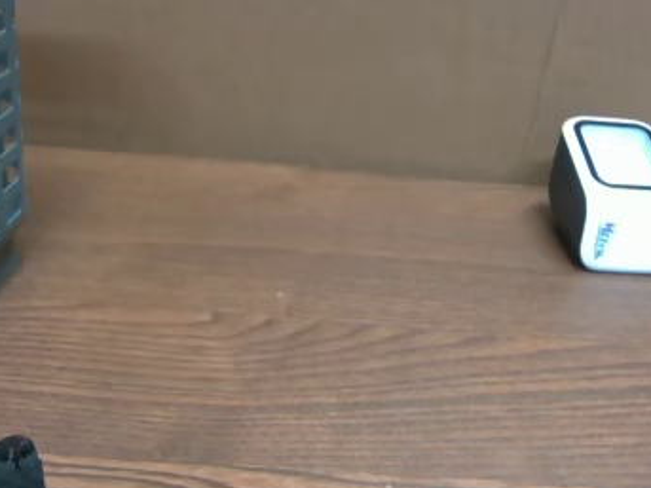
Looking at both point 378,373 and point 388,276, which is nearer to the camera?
point 378,373

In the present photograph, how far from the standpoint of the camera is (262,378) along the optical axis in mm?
355

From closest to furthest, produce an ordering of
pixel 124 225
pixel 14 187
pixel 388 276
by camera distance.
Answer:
pixel 14 187 < pixel 388 276 < pixel 124 225

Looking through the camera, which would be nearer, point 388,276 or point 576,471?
point 576,471

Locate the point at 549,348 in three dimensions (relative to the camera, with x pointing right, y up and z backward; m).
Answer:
(0.145, -0.068, -0.392)

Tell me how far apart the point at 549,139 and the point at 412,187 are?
0.475 ft

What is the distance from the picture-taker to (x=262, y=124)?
2.035 ft

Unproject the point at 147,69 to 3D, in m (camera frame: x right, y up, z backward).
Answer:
(-0.171, 0.168, -0.604)

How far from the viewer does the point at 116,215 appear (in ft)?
1.690

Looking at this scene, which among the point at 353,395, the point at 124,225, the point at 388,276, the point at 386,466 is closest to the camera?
the point at 386,466

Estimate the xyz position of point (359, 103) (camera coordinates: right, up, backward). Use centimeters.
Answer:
(3.4, 13.6, -60.2)

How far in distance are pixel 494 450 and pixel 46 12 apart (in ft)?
1.790

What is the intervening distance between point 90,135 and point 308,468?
1.529 feet

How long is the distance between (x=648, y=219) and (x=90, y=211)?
1.453 ft

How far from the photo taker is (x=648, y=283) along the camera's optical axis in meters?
0.466

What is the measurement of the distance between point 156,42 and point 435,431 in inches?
17.68

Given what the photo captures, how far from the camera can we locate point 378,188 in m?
0.590

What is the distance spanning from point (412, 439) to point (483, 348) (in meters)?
0.095

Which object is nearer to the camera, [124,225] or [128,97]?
[124,225]

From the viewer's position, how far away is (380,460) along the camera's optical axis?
1.008ft

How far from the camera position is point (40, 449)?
30.4 cm

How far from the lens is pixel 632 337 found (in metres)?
0.406

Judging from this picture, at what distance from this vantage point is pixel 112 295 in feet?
1.373
